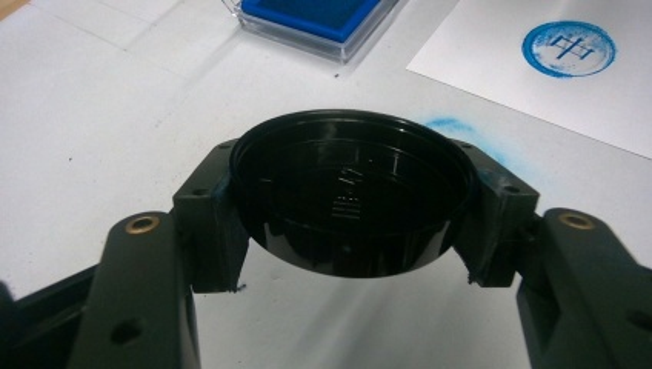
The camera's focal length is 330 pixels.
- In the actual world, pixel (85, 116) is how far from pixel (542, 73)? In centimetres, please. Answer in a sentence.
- My estimate is 27.3 cm.
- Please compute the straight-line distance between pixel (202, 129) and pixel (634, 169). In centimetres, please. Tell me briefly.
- Straight line: 21.1 cm.
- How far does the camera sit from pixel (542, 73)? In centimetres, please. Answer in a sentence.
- Pixel (542, 73) sits about 17.3 cm away.
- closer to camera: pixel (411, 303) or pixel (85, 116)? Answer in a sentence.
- That's pixel (411, 303).
